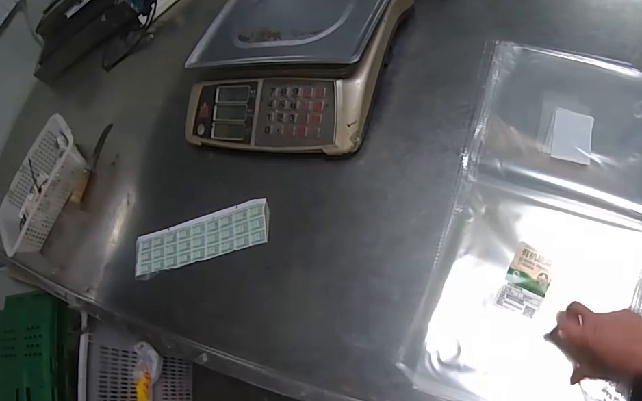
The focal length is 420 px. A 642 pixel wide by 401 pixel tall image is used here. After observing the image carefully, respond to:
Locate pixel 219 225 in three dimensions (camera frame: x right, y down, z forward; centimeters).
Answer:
(-16.3, 3.4, 65.5)

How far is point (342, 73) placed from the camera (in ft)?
1.916

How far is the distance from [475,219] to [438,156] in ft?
0.358

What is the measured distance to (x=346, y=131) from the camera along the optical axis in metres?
0.589

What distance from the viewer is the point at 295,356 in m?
0.533

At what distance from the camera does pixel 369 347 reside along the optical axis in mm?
495

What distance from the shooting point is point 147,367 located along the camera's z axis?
1174mm

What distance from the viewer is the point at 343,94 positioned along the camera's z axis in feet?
1.926

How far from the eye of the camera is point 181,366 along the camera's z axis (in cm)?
138.9

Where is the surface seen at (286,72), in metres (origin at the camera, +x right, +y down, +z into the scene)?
(-0.062, -0.194, 0.623)

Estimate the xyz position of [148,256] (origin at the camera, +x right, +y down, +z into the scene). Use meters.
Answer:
(-0.305, 0.079, 0.682)

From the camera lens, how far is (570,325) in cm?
36.8

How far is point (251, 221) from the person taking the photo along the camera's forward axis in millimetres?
630

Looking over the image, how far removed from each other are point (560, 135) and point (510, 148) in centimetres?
7.6

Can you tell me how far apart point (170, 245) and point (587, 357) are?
628mm
